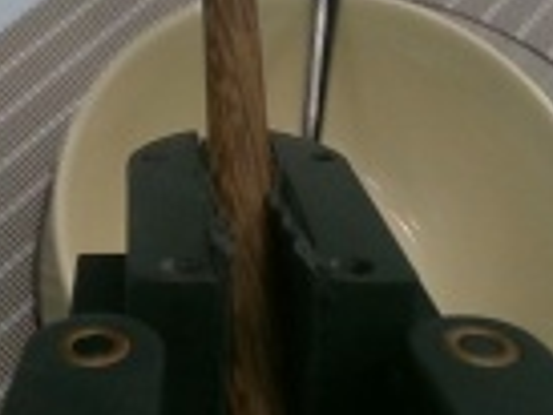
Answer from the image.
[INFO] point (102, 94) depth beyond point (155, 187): 9.9 cm
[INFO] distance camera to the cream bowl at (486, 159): 22.9 cm
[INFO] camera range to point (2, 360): 23.5 cm
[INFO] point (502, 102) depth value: 22.0 cm
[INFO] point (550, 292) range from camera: 20.9 cm
